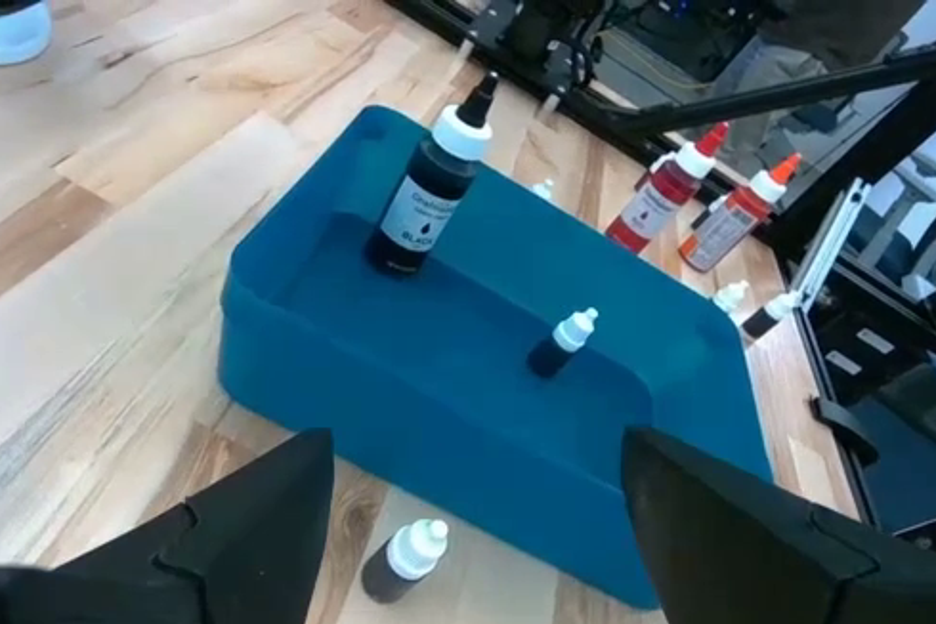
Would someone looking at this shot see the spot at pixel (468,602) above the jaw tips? No
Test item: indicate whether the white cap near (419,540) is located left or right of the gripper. Left
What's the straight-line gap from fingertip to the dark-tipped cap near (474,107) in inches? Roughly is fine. 10 inches
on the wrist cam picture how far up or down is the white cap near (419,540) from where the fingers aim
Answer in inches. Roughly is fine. Down: 3 inches
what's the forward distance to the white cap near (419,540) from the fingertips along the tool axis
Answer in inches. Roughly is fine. 3 inches
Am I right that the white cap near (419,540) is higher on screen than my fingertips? No
